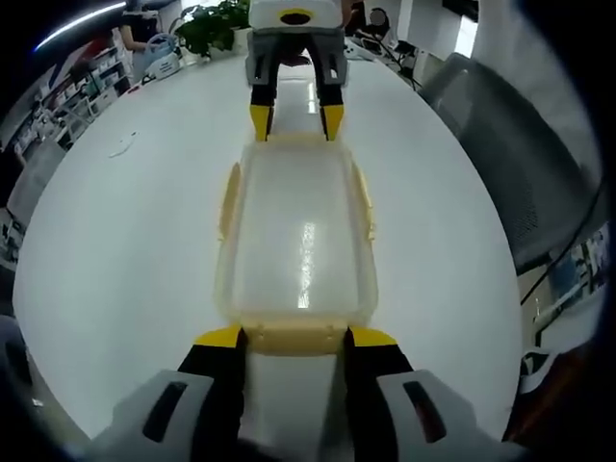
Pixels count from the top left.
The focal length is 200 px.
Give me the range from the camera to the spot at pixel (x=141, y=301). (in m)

0.124 meters

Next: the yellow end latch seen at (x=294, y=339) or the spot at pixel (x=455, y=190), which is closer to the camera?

the yellow end latch seen at (x=294, y=339)

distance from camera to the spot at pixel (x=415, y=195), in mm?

177 millimeters

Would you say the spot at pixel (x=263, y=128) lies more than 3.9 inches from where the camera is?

yep

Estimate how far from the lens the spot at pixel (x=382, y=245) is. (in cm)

15.2 centimeters

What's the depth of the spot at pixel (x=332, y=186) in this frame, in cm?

17.7 centimeters

